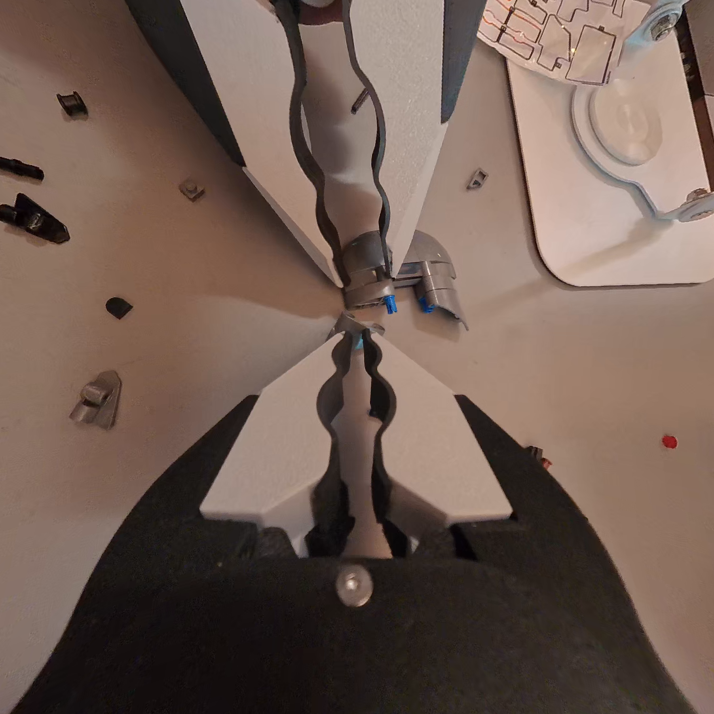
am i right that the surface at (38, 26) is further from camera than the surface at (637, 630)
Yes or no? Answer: Yes.
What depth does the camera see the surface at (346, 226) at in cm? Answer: 17.6
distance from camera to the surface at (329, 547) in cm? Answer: 15.0
